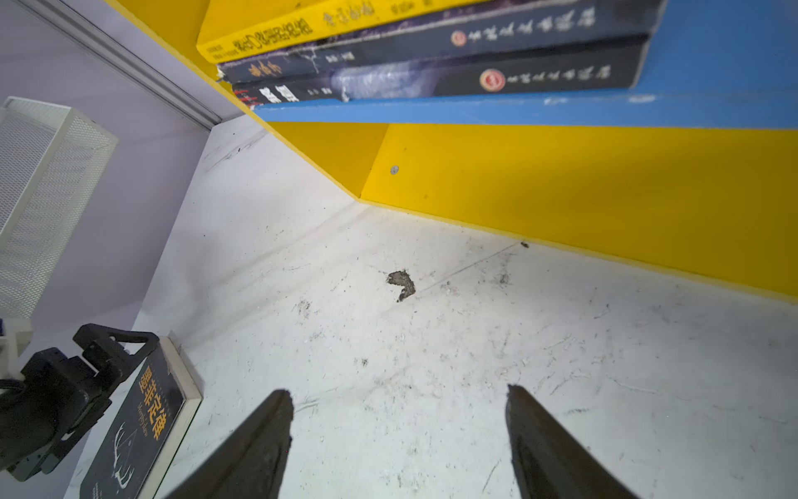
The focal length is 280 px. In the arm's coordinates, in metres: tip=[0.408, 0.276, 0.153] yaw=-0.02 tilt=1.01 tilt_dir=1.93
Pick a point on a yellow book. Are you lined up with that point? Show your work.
Yellow book: at (245, 28)
Spot straight below the gripper: (485, 391)
Error right in the image: about -0.044 m
Error up in the image: about 0.146 m
Image right, in the arm's axes = (cos(yaw), sin(yaw)) = (cos(-0.02), sin(-0.02)) = (1.000, -0.020)
Image up, in the arm's axes = (-sin(yaw), cos(yaw)) = (0.020, 1.000)
Move = error right * image right + error up * image up = -0.044 * (1.000, -0.020) + 0.146 * (0.020, 1.000) = (-0.041, 0.147) m
Target = tip + move = (0.408, 0.276) + (-0.041, 0.147) = (0.367, 0.423) m
Length of the move = sqrt((-0.041)^2 + 0.147^2) = 0.153 m
Lined up (within 0.02 m)? 0.153 >= 0.02, so no
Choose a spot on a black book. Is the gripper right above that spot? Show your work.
Black book: at (602, 65)
Spot straight below the gripper: (485, 391)
Error right in the image: about 0.079 m
Error up in the image: about 0.078 m
Image right, in the arm's axes = (cos(yaw), sin(yaw)) = (cos(-0.02), sin(-0.02)) = (1.000, -0.020)
Image up, in the arm's axes = (-sin(yaw), cos(yaw)) = (0.020, 1.000)
Move = error right * image right + error up * image up = 0.079 * (1.000, -0.020) + 0.078 * (0.020, 1.000) = (0.081, 0.076) m
Target = tip + move = (0.408, 0.276) + (0.081, 0.076) = (0.489, 0.352) m
Length of the move = sqrt(0.081^2 + 0.076^2) = 0.111 m
Lined up (within 0.02 m)? 0.111 >= 0.02, so no
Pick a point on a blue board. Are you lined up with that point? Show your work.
Blue board: at (719, 78)
Spot straight below the gripper: (485, 391)
Error right in the image: about 0.102 m
Error up in the image: about 0.068 m
Image right, in the arm's axes = (cos(yaw), sin(yaw)) = (cos(-0.02), sin(-0.02)) = (1.000, -0.020)
Image up, in the arm's axes = (-sin(yaw), cos(yaw)) = (0.020, 1.000)
Move = error right * image right + error up * image up = 0.102 * (1.000, -0.020) + 0.068 * (0.020, 1.000) = (0.103, 0.066) m
Target = tip + move = (0.408, 0.276) + (0.103, 0.066) = (0.511, 0.342) m
Length of the move = sqrt(0.103^2 + 0.066^2) = 0.122 m
Lined up (within 0.02 m)? 0.122 >= 0.02, so no
